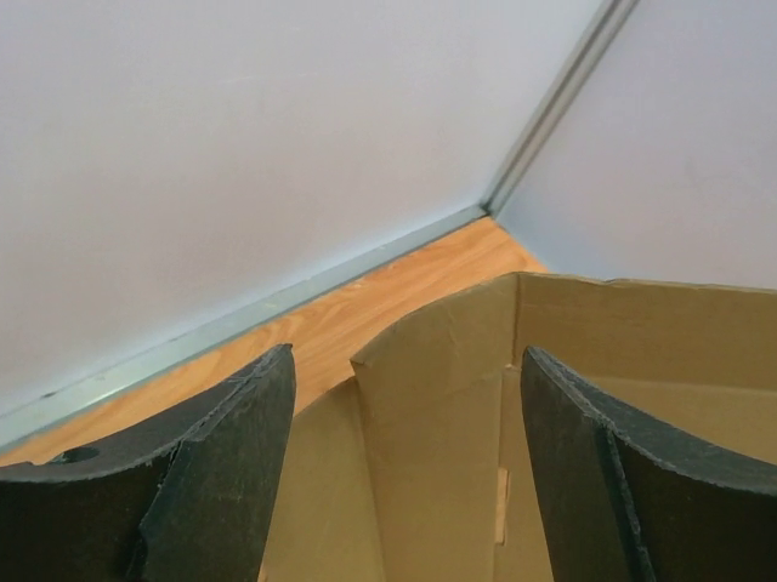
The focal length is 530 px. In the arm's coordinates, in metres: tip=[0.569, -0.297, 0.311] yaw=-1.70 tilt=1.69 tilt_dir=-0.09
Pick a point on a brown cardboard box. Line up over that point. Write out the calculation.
Brown cardboard box: at (775, 370)
Where the gripper would land: (320, 509)
Gap right in the picture ≈ 0.132 m
Gap up in the picture ≈ 0.018 m
Picture right, in the arm's axes = (cos(yaw), sin(yaw)) = (cos(-1.70), sin(-1.70)) = (-0.129, -0.992)
Picture up, in the arm's axes = (-sin(yaw), cos(yaw)) = (0.992, -0.129)
Move = gap right * picture right + gap up * picture up = 0.132 * (-0.129, -0.992) + 0.018 * (0.992, -0.129) = (0.001, -0.133) m
Goal = tip + move = (0.569, -0.297) + (0.001, -0.133) = (0.570, -0.430) m
Length of the move = sqrt(0.001^2 + (-0.133)^2) = 0.133 m
Lined up before moving (within 0.02 m)? 0.133 >= 0.02, so no
